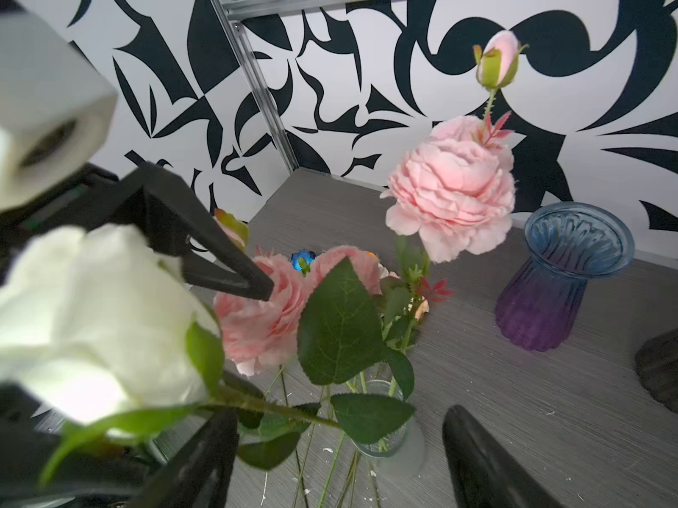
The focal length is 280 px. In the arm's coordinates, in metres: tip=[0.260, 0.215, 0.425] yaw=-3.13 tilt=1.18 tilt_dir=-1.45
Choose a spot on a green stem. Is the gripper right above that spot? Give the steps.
Green stem: pixel (330, 471)
Where the gripper would land: (419, 490)
Offset right in the image: about -0.127 m
Offset up in the image: about 0.023 m
Image right, in the arm's axes = (cos(yaw), sin(yaw)) = (cos(-3.13), sin(-3.13)) = (-1.000, -0.012)
Image up, in the arm's axes = (-sin(yaw), cos(yaw)) = (0.012, -1.000)
Move = offset right * image right + offset up * image up = -0.127 * (-1.000, -0.012) + 0.023 * (0.012, -1.000) = (0.127, -0.021) m
New position = tip + move = (0.260, 0.215) + (0.127, -0.021) = (0.387, 0.194) m
Distance to move = sqrt(0.127^2 + (-0.021)^2) = 0.129 m
Lined up (within 0.02 m)? 0.129 >= 0.02, so no
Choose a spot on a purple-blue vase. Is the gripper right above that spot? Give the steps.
Purple-blue vase: pixel (579, 240)
Where the gripper would land: (419, 490)
Offset right in the image: about 0.241 m
Offset up in the image: about 0.213 m
Image right, in the arm's axes = (cos(yaw), sin(yaw)) = (cos(-3.13), sin(-3.13)) = (-1.000, -0.012)
Image up, in the arm's axes = (-sin(yaw), cos(yaw)) = (0.012, -1.000)
Move = offset right * image right + offset up * image up = 0.241 * (-1.000, -0.012) + 0.213 * (0.012, -1.000) = (-0.238, -0.216) m
New position = tip + move = (0.260, 0.215) + (-0.238, -0.216) = (0.022, -0.001) m
Distance to move = sqrt((-0.238)^2 + (-0.216)^2) = 0.321 m
Lined up (within 0.02 m)? 0.321 >= 0.02, so no
